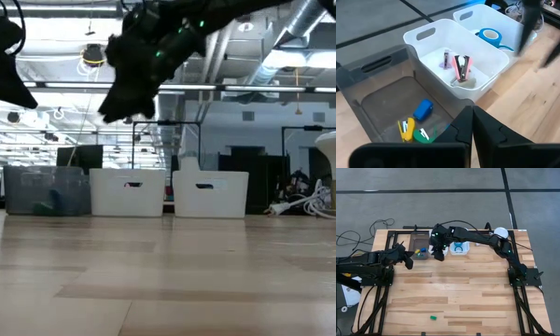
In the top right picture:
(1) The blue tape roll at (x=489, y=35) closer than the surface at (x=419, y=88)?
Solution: no
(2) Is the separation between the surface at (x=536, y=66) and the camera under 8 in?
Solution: no
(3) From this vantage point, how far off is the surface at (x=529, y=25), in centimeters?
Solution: 17.1
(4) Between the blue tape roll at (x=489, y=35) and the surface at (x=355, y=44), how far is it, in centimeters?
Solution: 167.0
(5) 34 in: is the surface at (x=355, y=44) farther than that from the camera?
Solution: yes
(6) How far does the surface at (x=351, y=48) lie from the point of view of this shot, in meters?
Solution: 1.602
